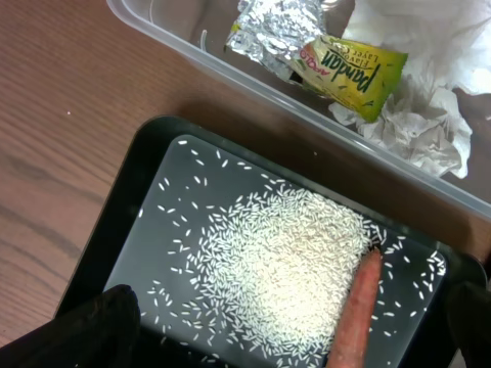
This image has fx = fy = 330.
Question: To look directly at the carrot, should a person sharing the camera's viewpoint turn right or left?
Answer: right

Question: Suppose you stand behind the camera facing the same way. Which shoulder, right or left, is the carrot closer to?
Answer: right

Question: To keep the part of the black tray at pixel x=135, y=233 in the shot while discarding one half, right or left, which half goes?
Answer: right

